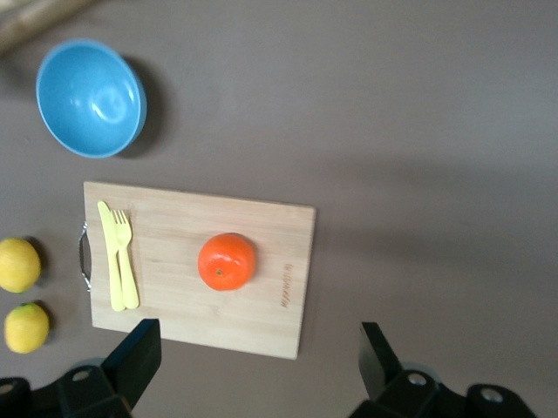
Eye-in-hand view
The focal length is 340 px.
The orange located at column 227, row 256 is approximately three inches in width.
